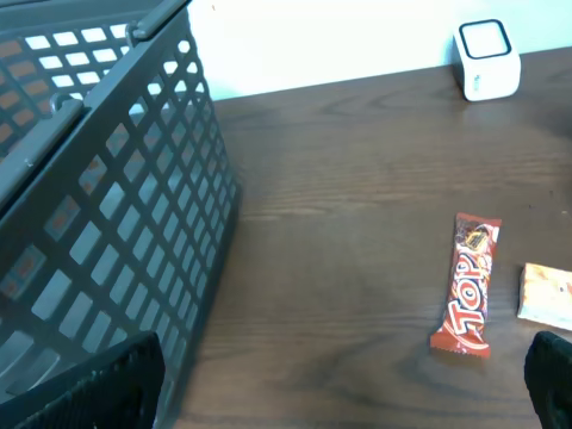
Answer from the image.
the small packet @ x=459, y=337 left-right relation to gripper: right
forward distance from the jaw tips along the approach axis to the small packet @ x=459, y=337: 204 millimeters
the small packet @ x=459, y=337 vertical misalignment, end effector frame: 191 millimeters down
